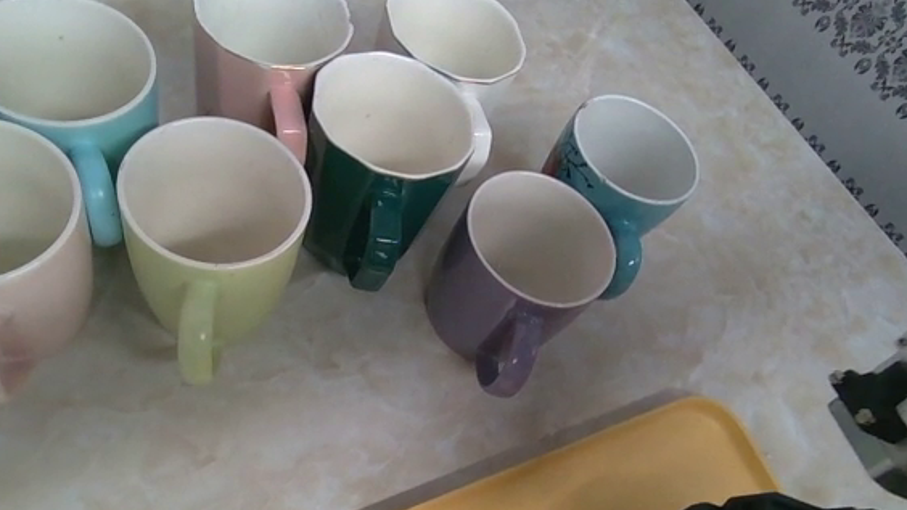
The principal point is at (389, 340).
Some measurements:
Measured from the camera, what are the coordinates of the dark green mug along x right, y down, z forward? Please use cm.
(0.3, -11.1, 34.8)
